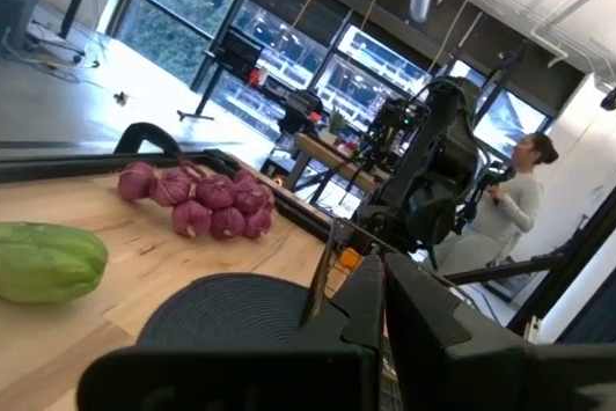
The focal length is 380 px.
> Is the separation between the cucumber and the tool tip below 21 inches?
yes
